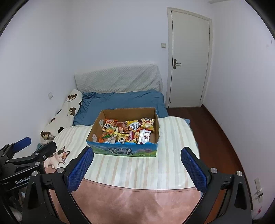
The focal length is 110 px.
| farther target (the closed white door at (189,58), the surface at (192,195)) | The closed white door at (189,58) |
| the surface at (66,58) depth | 130 centimeters |
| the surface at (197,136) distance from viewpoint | 153 centimeters |
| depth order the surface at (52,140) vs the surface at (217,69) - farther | The surface at (217,69) |
